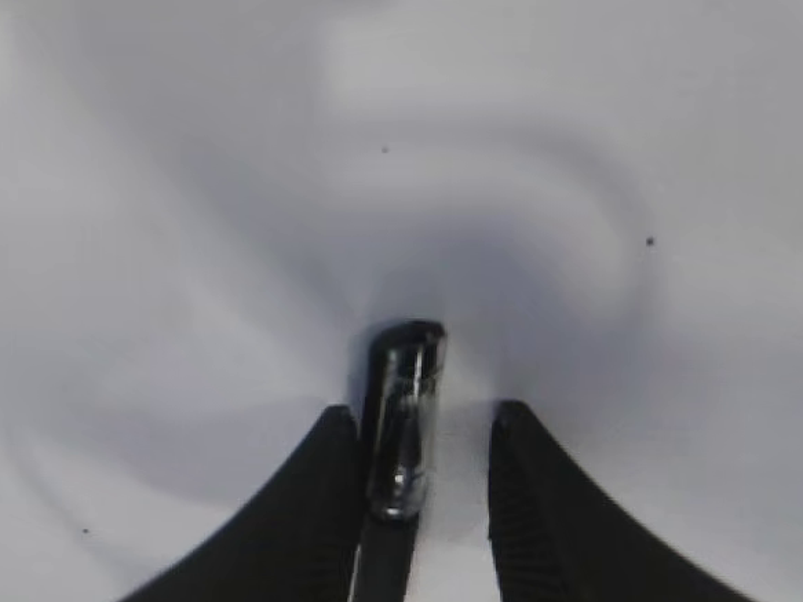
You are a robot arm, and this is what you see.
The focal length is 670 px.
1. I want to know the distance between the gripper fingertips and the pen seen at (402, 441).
1.1 cm
